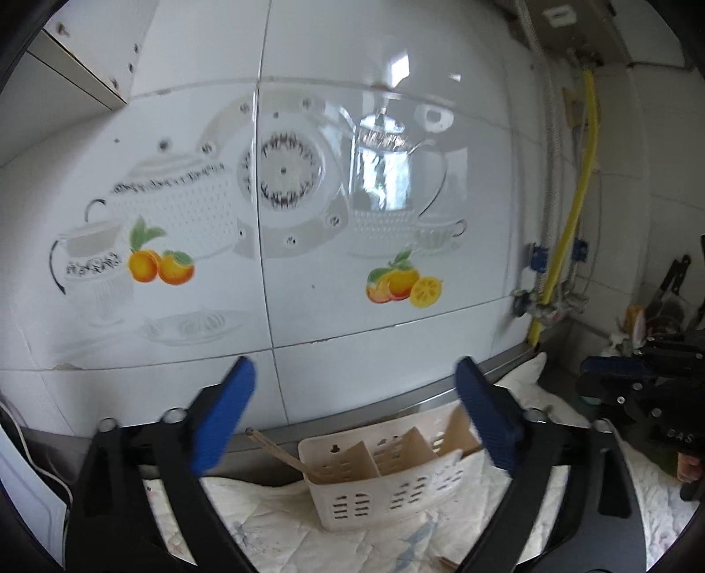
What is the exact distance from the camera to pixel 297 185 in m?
0.217

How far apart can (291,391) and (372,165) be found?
0.246 meters

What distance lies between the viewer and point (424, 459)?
9.73 inches

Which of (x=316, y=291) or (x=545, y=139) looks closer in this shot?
(x=316, y=291)

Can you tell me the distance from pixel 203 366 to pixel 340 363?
0.475ft

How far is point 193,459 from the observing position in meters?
0.061

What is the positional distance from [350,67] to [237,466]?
0.443m

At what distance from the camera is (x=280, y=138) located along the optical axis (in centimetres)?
19.9

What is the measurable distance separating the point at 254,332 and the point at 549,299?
0.481m

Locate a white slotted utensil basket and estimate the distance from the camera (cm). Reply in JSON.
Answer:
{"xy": [383, 485], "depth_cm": 19.5}

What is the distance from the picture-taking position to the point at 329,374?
11.26 inches

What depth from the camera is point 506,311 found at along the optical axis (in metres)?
0.385

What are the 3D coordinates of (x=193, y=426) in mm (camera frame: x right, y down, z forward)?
(-53, 47, 69)

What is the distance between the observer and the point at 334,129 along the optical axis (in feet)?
0.699

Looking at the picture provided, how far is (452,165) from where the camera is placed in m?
0.270

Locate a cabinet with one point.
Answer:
(88, 57)

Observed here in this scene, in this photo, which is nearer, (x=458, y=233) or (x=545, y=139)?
(x=458, y=233)

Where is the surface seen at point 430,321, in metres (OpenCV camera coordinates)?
(0.092, 0.044, 0.321)

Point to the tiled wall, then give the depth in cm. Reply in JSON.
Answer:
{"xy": [308, 318], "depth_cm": 25.6}

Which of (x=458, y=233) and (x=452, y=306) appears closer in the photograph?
(x=458, y=233)
